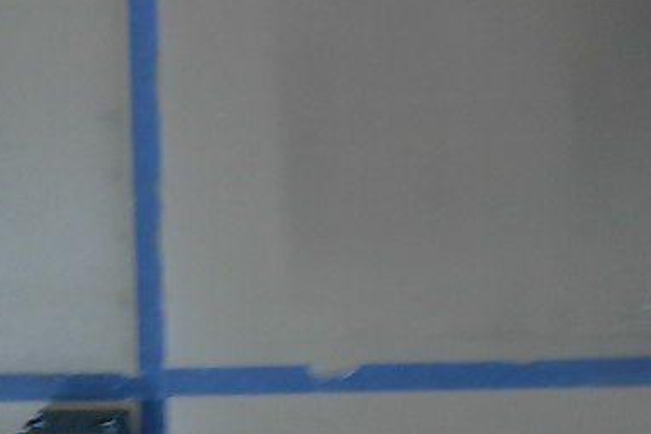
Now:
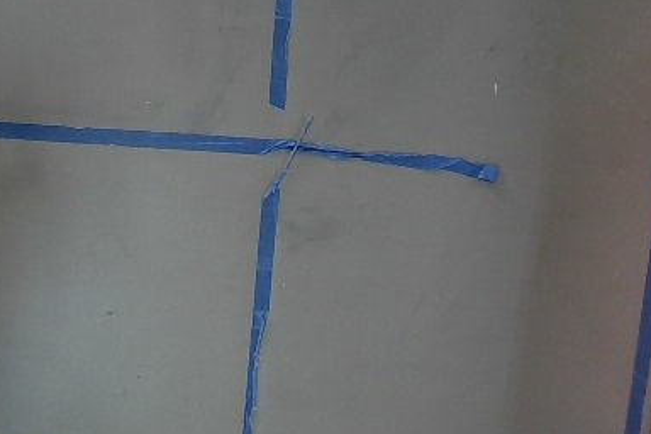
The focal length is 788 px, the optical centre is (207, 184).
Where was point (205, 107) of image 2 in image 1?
out of view
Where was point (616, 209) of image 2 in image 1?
out of view
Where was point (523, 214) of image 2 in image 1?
out of view
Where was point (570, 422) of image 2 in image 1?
out of view
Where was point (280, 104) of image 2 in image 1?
out of view
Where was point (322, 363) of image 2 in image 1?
out of view
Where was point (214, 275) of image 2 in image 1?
out of view
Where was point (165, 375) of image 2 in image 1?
out of view
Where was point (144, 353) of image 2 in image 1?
out of view
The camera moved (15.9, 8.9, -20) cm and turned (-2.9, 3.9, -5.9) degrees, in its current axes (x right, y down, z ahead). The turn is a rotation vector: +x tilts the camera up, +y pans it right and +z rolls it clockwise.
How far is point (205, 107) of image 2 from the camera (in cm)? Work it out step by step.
In image 1: out of view, so can't triangulate
Depth: about 46.8 cm
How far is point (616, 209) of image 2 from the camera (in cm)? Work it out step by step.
In image 1: out of view, so can't triangulate
Depth: about 47.3 cm
